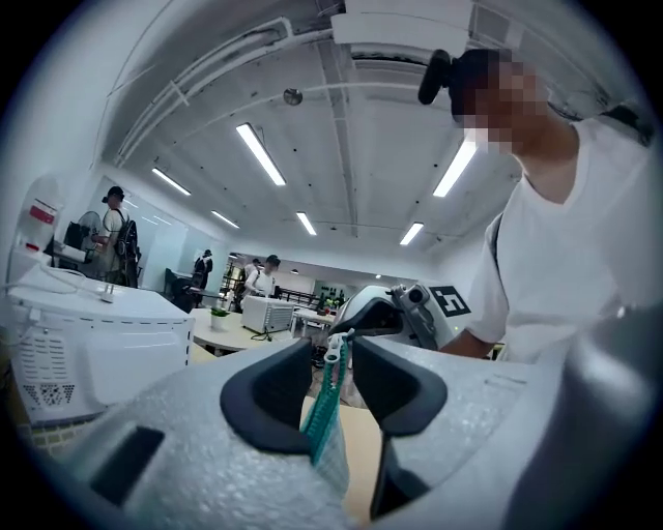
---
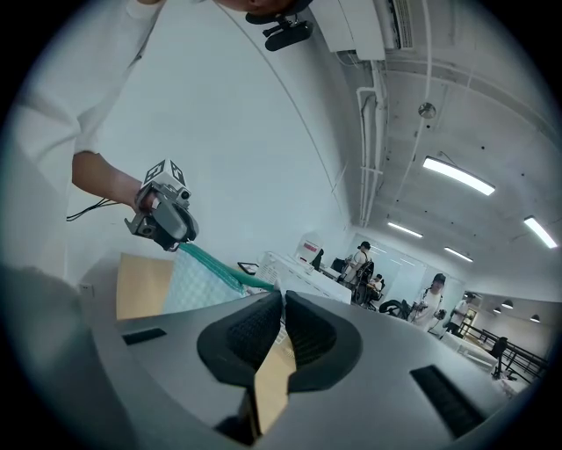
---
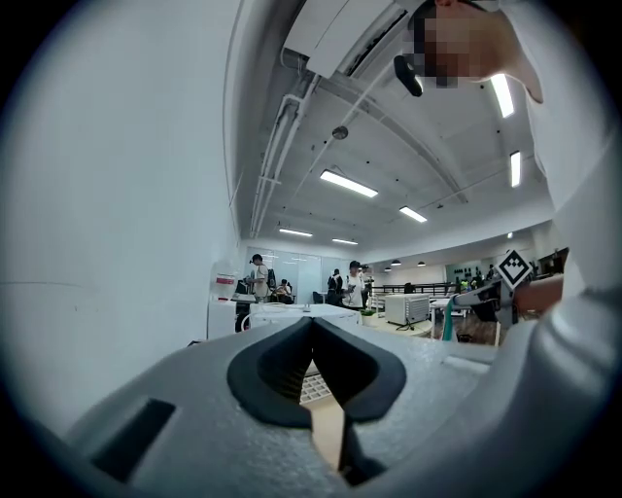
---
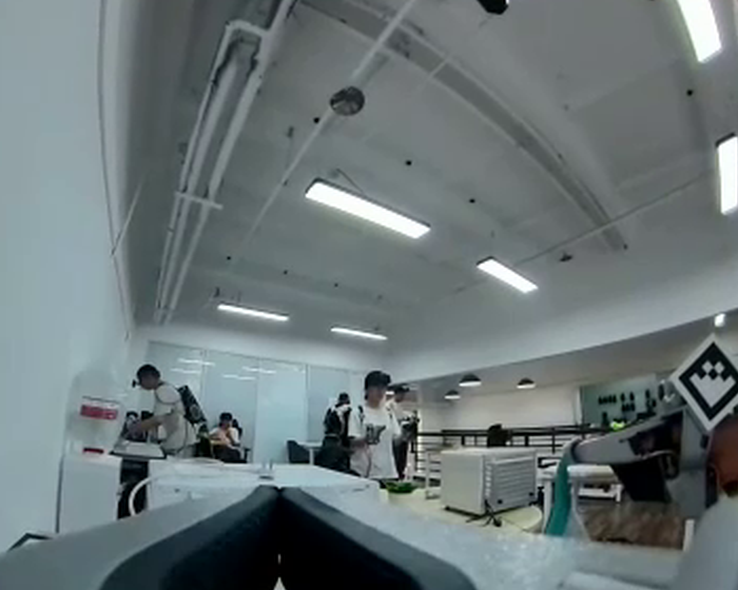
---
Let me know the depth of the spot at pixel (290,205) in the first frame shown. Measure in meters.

Roughly 4.70m.

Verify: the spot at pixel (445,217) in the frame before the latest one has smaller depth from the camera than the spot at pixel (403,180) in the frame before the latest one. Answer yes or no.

no

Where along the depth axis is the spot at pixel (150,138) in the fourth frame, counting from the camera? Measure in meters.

Its depth is about 2.05m.

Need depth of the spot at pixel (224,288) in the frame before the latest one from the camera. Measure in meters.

Somewhere near 1.47m.

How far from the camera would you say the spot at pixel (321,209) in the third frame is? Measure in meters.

Around 5.14m.

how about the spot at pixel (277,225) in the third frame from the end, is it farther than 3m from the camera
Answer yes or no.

no

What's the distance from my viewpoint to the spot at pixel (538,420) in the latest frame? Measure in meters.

Roughly 5.14m from the viewpoint.

